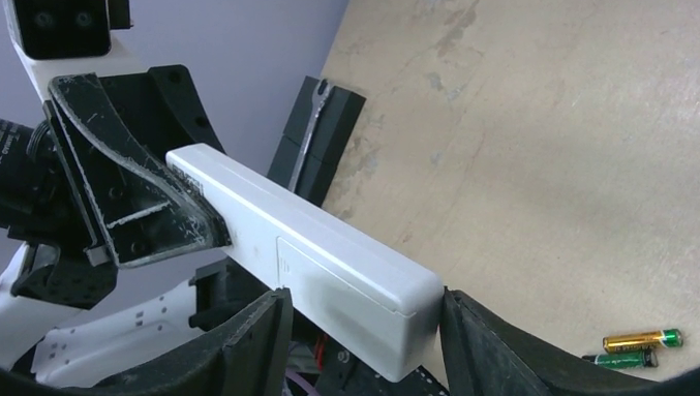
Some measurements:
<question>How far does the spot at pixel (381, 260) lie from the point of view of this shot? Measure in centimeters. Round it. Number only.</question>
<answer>14</answer>
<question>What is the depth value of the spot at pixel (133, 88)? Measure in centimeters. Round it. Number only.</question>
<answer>25</answer>
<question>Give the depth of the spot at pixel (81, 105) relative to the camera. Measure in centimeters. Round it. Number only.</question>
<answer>22</answer>
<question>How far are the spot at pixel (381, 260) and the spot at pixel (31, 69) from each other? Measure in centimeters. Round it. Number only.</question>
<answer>22</answer>
